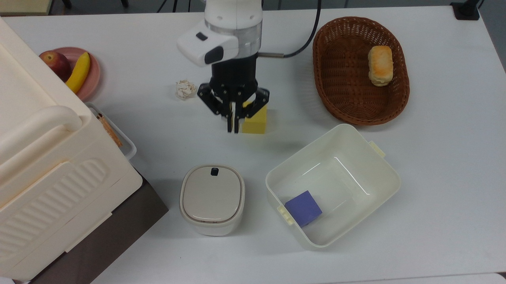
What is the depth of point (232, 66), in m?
0.549
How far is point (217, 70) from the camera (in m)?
0.563
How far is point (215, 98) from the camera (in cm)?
65.2
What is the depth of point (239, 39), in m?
0.510
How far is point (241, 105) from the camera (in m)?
0.624
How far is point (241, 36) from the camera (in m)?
0.508
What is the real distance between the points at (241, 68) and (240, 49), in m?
0.037
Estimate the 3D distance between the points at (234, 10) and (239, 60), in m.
0.084
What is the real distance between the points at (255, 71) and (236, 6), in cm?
12.9
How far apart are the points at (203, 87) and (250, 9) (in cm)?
18.1
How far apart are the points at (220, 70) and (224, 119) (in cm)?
12.8
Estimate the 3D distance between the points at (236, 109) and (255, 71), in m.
0.082
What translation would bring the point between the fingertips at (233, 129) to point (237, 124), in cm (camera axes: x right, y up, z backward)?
0.9, 0.9, 2.5
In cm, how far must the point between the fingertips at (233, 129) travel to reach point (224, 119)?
3.3
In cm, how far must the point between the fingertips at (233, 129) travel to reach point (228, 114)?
4.9
